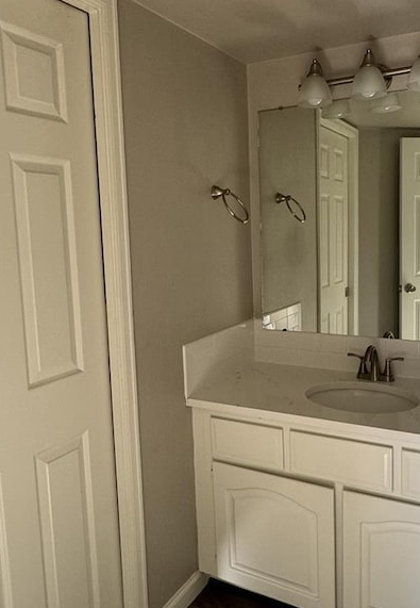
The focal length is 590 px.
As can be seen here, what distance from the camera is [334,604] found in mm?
1973

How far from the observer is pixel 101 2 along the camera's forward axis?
5.60ft

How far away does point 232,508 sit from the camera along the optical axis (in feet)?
7.07

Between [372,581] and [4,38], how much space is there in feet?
6.24

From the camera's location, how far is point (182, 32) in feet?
6.89

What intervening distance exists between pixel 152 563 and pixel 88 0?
1.75 m

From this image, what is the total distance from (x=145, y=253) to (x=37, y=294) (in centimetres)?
47

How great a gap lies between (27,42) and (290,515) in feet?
5.40

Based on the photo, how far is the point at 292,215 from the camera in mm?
2552

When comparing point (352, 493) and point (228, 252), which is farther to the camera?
point (228, 252)

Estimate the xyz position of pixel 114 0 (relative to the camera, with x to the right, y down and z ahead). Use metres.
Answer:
(-0.27, -0.86, 1.75)

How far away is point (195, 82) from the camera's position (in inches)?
86.2

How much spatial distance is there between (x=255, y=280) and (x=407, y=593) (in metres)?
1.37

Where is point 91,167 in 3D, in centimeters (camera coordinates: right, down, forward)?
(-34, -39, 173)

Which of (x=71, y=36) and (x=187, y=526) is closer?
(x=71, y=36)

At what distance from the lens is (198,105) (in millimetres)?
2210

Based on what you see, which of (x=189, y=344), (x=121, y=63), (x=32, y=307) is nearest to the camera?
(x=32, y=307)

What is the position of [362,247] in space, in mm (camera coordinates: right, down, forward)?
(599, -218, 2414)

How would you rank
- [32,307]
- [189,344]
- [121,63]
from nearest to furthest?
1. [32,307]
2. [121,63]
3. [189,344]

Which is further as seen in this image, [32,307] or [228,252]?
[228,252]

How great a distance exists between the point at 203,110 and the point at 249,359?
1.04 m

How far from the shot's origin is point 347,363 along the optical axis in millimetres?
2469

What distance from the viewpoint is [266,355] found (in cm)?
264
